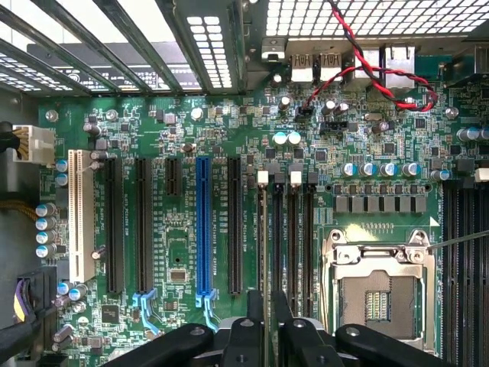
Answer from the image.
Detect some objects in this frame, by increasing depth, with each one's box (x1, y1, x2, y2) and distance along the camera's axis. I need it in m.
white power connector: [13, 125, 55, 166], 0.189 m
green motherboard: [39, 81, 489, 366], 0.205 m

